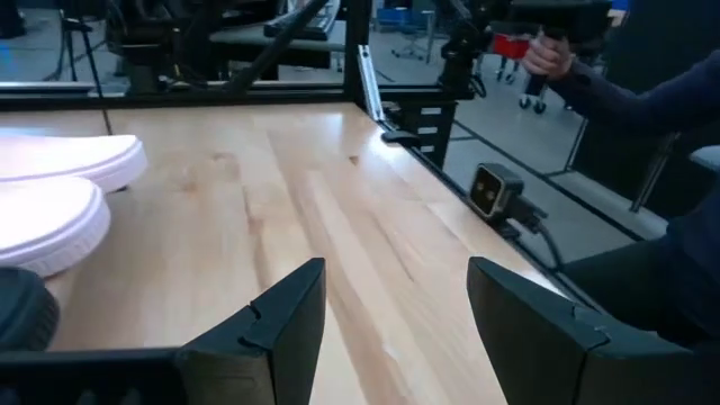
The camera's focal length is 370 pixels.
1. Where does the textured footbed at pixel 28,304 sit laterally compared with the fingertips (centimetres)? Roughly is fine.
Left 16 cm
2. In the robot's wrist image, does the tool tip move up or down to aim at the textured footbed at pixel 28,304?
Down
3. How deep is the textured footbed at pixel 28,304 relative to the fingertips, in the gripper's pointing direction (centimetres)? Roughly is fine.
Around 4 cm
